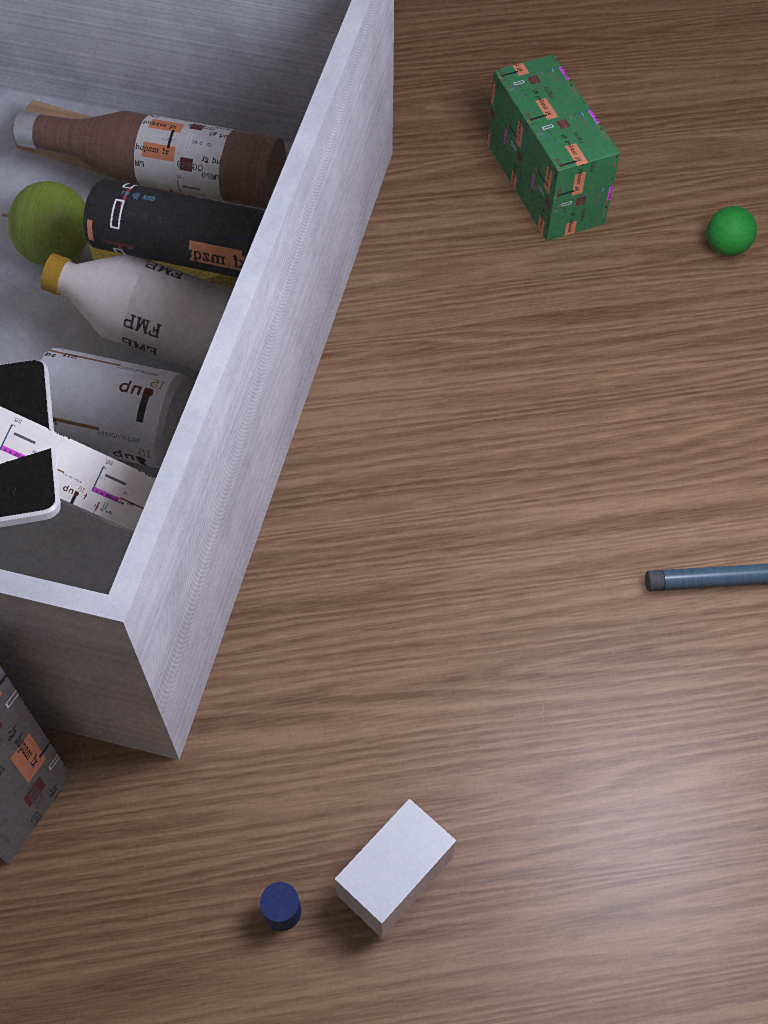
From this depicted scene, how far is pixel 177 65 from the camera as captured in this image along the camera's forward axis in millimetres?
1117

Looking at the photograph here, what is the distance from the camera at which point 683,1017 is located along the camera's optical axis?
2.563ft

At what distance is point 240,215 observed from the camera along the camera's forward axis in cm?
93.6

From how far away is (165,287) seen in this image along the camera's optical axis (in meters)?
0.959

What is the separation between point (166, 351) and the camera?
38.29 inches

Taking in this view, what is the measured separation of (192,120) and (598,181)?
384 millimetres

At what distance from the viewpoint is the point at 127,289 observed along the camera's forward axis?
0.955m

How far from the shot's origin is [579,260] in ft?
3.589

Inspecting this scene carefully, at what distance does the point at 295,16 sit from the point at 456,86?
0.218 meters

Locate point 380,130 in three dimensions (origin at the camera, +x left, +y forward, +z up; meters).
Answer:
(0.003, 1.080, 0.327)

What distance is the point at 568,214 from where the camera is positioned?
1084 millimetres

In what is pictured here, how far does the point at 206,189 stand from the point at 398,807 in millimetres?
540

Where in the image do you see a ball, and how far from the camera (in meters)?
[731, 230], 1.064 meters

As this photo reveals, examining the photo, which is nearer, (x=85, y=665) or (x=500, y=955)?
(x=85, y=665)

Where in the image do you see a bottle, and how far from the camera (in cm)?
[142,304], 95.6 cm

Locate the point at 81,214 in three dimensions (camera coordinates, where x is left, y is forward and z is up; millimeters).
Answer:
(252, 1048, 248)

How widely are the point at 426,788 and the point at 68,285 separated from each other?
47.1 cm

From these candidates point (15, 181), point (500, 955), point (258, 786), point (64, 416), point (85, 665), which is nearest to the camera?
point (85, 665)

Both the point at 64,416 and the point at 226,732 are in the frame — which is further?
the point at 64,416
